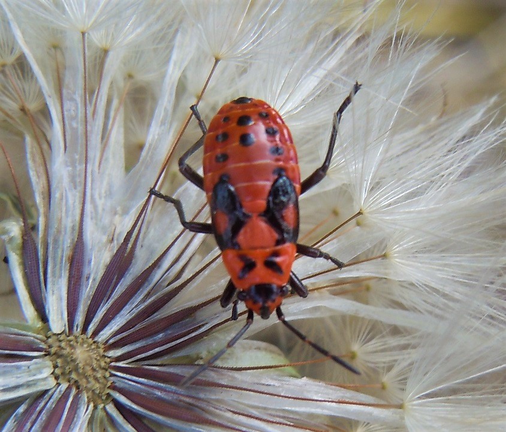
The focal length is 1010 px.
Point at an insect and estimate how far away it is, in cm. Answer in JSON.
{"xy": [255, 207], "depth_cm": 4.6}
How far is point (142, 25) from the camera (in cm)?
5.2
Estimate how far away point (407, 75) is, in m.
0.051
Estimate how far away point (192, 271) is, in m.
0.051
